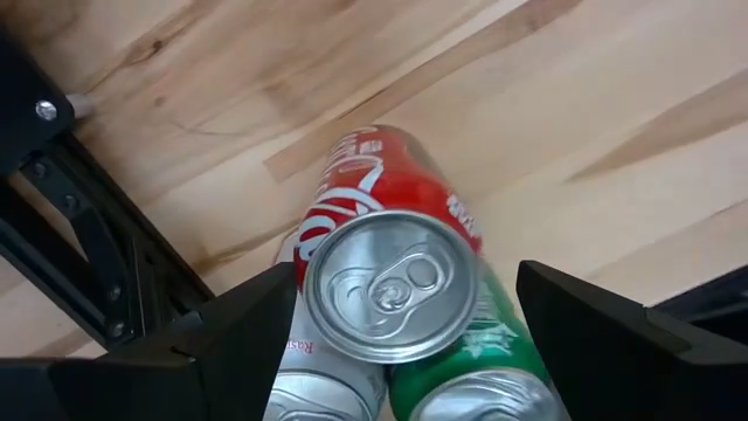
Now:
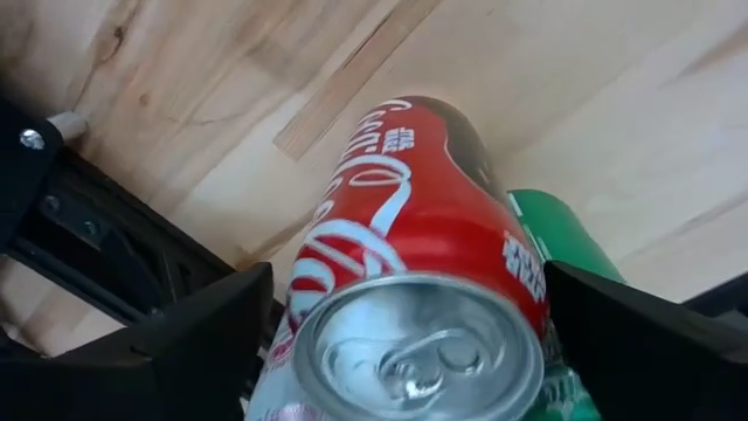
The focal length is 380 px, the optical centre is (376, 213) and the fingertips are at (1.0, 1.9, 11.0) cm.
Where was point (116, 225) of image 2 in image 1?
[95, 205]
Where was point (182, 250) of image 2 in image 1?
[150, 241]
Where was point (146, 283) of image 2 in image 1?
[115, 264]
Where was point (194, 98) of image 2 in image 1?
[206, 112]
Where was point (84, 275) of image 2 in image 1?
[40, 253]
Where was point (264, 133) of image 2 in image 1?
[258, 155]
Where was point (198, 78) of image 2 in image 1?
[215, 97]
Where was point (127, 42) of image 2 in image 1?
[162, 54]
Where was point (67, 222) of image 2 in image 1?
[47, 191]
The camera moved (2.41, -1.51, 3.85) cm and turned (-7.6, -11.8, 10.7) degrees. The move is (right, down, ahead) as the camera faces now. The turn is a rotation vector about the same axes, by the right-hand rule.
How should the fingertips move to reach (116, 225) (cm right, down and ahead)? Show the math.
Same point in image 1: (95, 205)
Lens distortion: small
Without the rotation = (95, 205) rotated by (7.6, 11.8, -10.7) degrees = (199, 198)
Disparity in x = 199 - 116 = 83 px
Pixels from centre = 199 - 376 = -177 px
Depth = (focal length * move right - pixels from centre * move ahead) / disparity = (380 * 2.41 - (-177) * 3.85) / 83 = (915.8 - (-681.45)) / 83 = 1597.25 / 83 = 19.2 cm
Right of the camera: about -13.3 cm
Down from the camera: about 0.6 cm
From the fingertips = (right, down, depth) - fingertips = (-13.3, 0.6, 19.2) - (1.0, 1.9, 11.0) = (-14.3, -1.3, 8.2) cm
Between the fingers? no
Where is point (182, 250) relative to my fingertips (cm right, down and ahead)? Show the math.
Same point in image 1: (150, 241)
Lens distortion: small
Without the rotation = (150, 241) rotated by (7.6, 11.8, -10.7) degrees = (250, 221)
Disparity in x = 250 - 182 = 68 px
Pixels from centre = 250 - 376 = -126 px
Depth = (focal length * move right - pixels from centre * move ahead) / disparity = (380 * 2.41 - (-126) * 3.85) / 68 = (915.8 - (-485.1)) / 68 = 1400.9 / 68 = 20.6 cm
Right of the camera = (x - centre x) * depth / focal length = (182 - 376) * 20.6 / 380 = -10.5 cm
Down from the camera = (y - centre y) * depth / focal length = (250 - 213) * 20.6 / 380 = 2.0 cm
From the fingertips = (right, down, depth) - fingertips = (-10.5, 2.0, 20.6) - (1.0, 1.9, 11.0) = (-11.5, 0.1, 9.6) cm
Between the fingers? no
